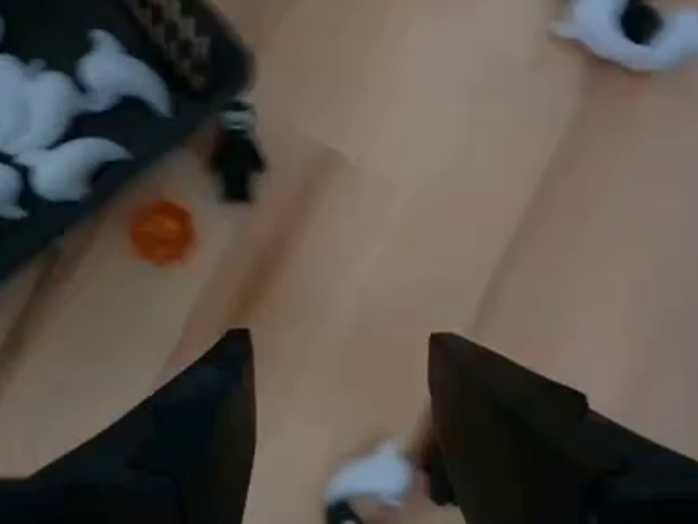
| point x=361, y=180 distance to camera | 0.220 meters |
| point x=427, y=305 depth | 0.222 meters |
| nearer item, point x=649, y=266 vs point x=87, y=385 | point x=87, y=385 |
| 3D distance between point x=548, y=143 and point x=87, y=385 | 0.192 meters |
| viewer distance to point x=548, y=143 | 0.232 meters |
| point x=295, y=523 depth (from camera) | 0.210 meters |
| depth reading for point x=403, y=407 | 0.218 meters |
